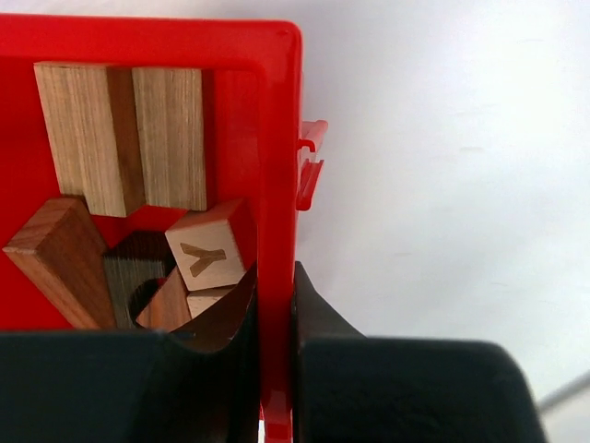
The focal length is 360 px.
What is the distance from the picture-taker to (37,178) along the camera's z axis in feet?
0.56

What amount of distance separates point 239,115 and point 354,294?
14.4cm

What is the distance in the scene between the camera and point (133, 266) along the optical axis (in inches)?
7.25

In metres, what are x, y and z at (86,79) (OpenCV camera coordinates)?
(-0.075, -0.052, 0.130)

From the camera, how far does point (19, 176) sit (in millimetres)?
171

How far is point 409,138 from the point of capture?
212mm

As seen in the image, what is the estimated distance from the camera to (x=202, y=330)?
7.8cm

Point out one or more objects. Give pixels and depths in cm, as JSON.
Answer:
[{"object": "dark block", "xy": [130, 268], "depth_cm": 18.4}, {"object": "light cube", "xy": [210, 252], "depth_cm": 16.4}, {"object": "wooden blocks", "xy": [172, 166], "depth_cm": 16.1}, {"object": "red tray", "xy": [277, 138], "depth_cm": 8.9}, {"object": "reddish-brown wedge", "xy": [55, 259], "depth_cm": 15.0}]

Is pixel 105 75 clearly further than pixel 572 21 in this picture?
No

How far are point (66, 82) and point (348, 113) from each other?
0.13 meters

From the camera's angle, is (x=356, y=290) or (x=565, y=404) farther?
(x=565, y=404)

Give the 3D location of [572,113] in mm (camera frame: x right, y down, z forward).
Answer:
(181, -71, 231)

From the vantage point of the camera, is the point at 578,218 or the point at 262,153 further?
the point at 578,218

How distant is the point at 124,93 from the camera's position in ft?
0.46

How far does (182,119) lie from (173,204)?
41 mm

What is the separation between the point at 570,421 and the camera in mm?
371

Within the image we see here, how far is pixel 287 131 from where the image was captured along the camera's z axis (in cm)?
8.8

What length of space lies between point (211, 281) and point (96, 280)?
62 millimetres
